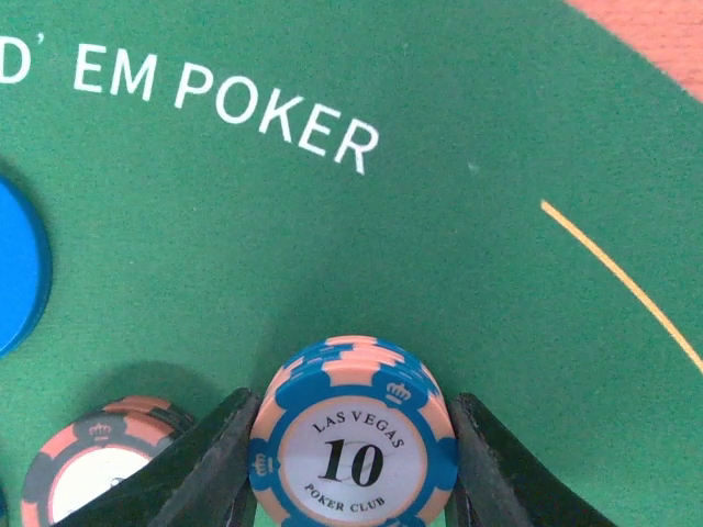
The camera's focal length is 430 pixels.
**Question:** Should a centred tool travel towards or away from the right side of the frame to grab the chip at pixel (99,450)?
**Answer:** away from

**Question:** If a crop mistakenly cut the blue disc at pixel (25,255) out of the photo, which half was removed, right or left?
**Answer:** left

**Question:** Suppose a haze effect is added that grows stronger toward the top of the picture; which of the chip at pixel (99,450) or the blue disc looks hazier?
**Answer:** the blue disc

